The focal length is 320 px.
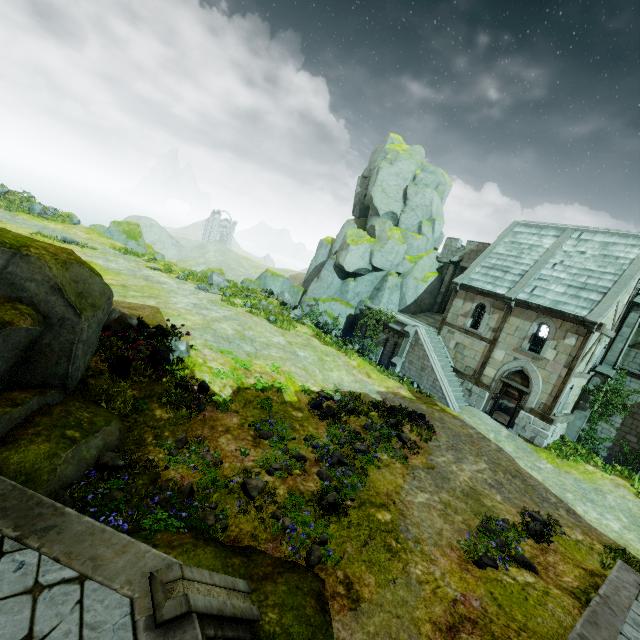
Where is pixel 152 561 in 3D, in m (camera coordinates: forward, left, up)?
(4.95, 2.59, -3.74)

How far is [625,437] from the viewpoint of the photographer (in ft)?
61.1

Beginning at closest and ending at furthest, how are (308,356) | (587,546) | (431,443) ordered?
1. (587,546)
2. (431,443)
3. (308,356)

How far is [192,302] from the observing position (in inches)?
768

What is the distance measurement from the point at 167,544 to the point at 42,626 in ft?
7.85

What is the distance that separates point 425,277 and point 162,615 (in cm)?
2828

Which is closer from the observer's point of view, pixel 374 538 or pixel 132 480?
pixel 132 480

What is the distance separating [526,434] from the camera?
18.4 m

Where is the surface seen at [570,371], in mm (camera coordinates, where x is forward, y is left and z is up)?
(17469, -13675, -2811)

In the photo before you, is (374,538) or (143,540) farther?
(374,538)

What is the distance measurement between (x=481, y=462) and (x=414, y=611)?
915 centimetres

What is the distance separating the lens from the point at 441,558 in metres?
8.30

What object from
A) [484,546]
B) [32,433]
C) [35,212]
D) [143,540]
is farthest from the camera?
[35,212]

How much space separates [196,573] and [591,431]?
78.4 ft

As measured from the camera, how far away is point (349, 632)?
593 cm

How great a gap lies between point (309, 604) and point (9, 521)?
5.22 meters

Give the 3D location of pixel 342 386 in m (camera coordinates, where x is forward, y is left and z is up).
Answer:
(18.02, -1.27, -3.74)

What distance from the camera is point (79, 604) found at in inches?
165

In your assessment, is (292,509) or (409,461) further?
(409,461)

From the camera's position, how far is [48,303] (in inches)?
307

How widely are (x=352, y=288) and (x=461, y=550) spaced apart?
22635 millimetres

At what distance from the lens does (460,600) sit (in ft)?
23.6

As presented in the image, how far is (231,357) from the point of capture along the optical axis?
47.0ft
